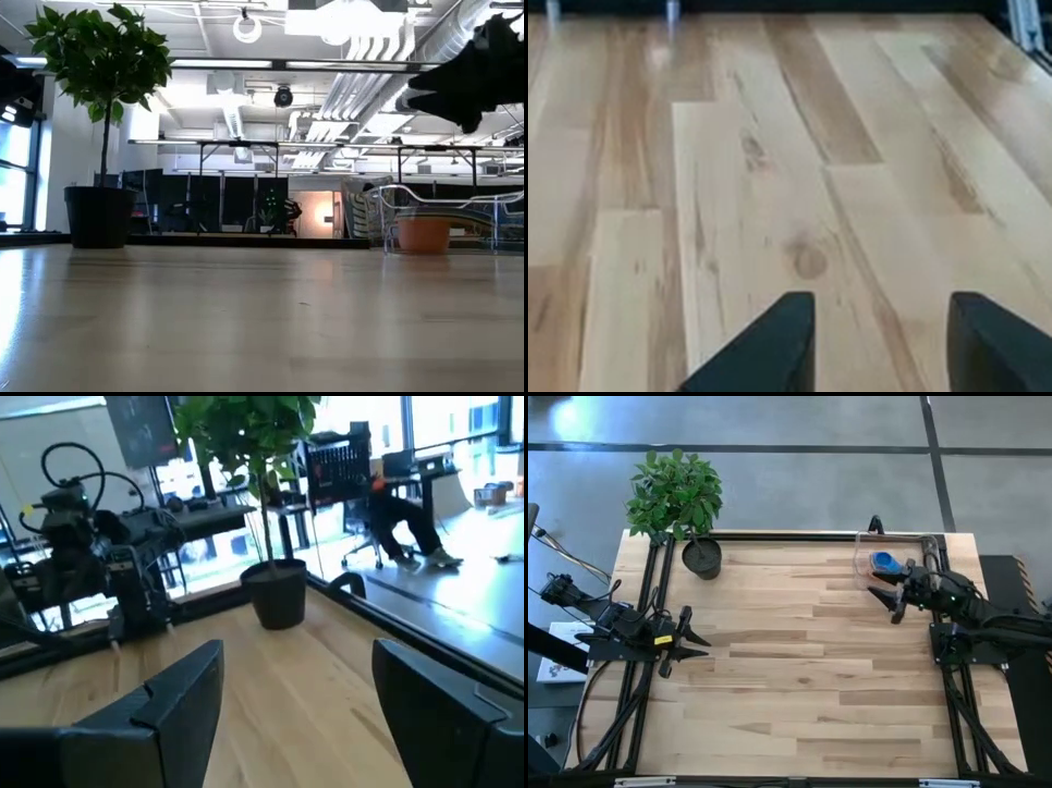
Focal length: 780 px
(1) Tell me how far into the scene the spot at pixel (579, 336) sits, measured from the camera. Reply in plain English.
Solution: Maybe 350 mm.
(2) Tell me how far into the scene the spot at pixel (1002, 204) sits, measured from the camera. Reply in plain English.
Solution: Maybe 468 mm.
(3) Tell me how far into the scene the spot at pixel (574, 142) sits, measured from the camera. Reply in plain English.
Solution: Maybe 512 mm.
(4) Tell me how far into the scene the spot at pixel (1022, 15) sits, measured from the camera. Reply in plain English.
Solution: Maybe 719 mm.
(5) Tell me how far into the scene the spot at pixel (855, 201) sits, measured from the camera. Reply in plain English.
Solution: Maybe 461 mm.
(6) Tell me how far into the scene the spot at pixel (536, 77) sits, measured from the camera. Reply in plain English.
Solution: Maybe 599 mm.
(7) What's the distance from my viewpoint to the spot at pixel (567, 142)? Reply in plain English.
Solution: The depth is 511 mm.
